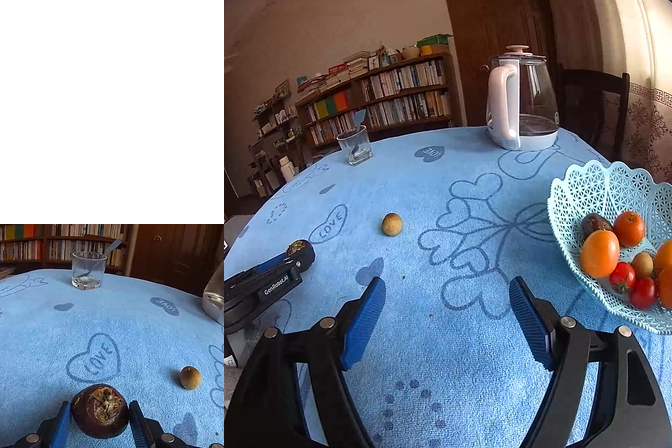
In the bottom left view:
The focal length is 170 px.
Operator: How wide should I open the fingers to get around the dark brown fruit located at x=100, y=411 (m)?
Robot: roughly 0.037 m
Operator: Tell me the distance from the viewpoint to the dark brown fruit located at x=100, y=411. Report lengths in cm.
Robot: roughly 10.8 cm
